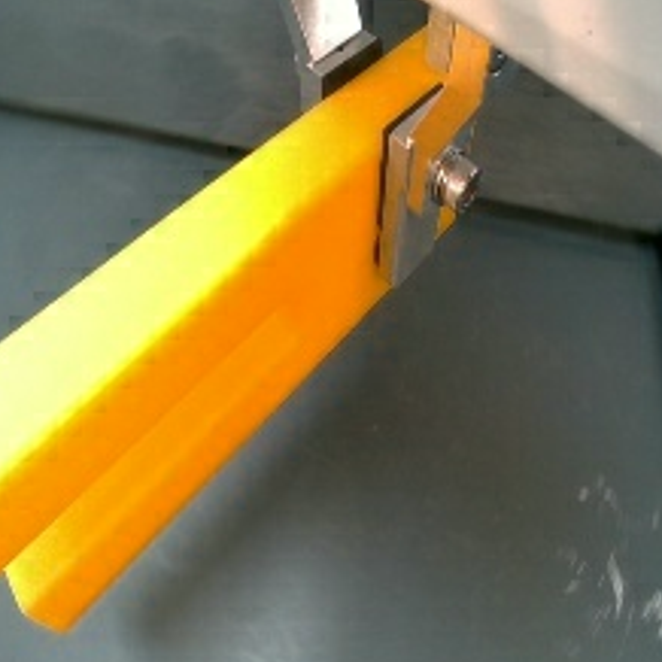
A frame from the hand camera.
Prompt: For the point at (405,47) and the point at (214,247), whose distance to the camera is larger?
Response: The point at (405,47).

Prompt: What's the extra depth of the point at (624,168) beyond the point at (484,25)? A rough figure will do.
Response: 155 mm.

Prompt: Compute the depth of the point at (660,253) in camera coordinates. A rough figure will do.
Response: 235 mm.

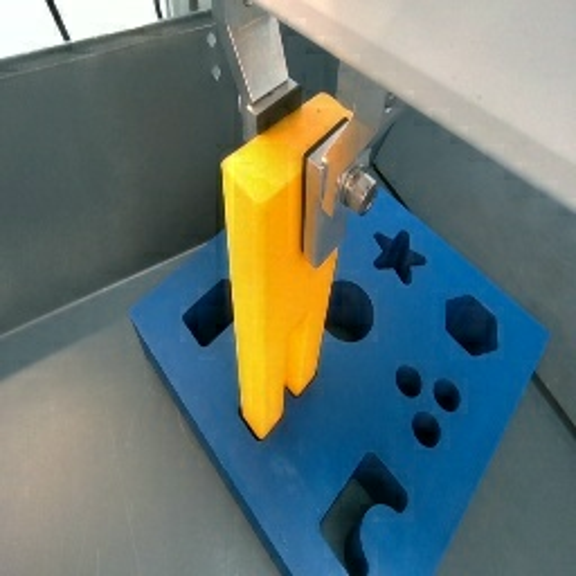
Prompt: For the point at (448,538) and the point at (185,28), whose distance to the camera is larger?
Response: The point at (185,28).

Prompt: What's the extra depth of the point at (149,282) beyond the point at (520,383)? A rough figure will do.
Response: 86 mm.

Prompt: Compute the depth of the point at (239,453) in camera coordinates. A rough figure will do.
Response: 217 mm.

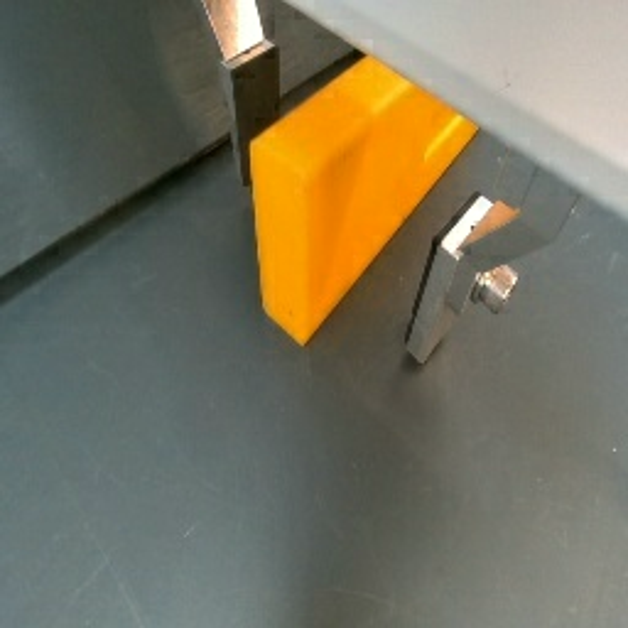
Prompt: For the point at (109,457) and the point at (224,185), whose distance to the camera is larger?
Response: The point at (224,185).

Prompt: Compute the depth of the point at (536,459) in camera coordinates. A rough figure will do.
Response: 115 mm.

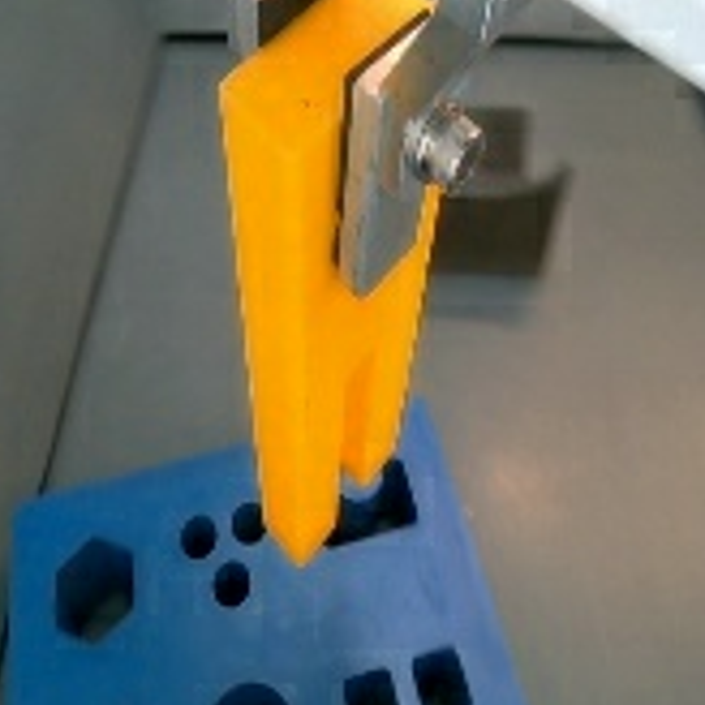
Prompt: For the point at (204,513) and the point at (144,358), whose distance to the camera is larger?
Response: The point at (144,358).

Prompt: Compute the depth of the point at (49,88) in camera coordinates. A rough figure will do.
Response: 490 mm.

